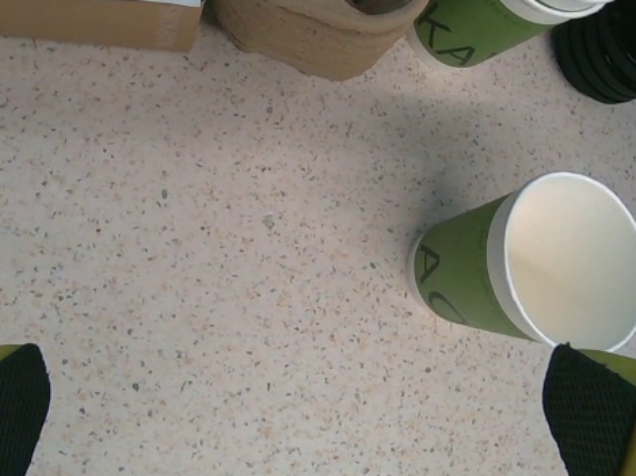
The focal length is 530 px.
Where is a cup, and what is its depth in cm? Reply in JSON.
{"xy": [547, 263], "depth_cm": 31.1}
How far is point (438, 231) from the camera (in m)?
0.313
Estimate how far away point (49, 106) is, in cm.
29.5
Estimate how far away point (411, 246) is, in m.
0.347
